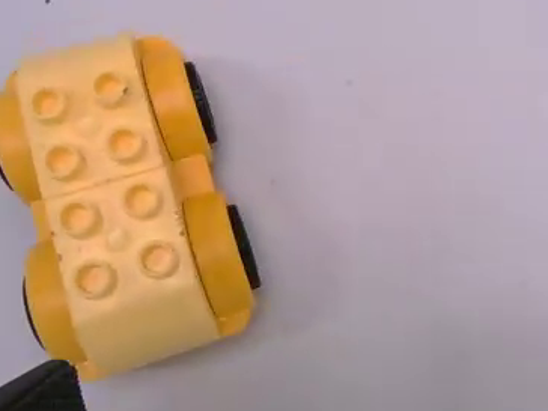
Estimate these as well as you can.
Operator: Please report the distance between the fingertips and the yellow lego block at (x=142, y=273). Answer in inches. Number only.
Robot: 3.1
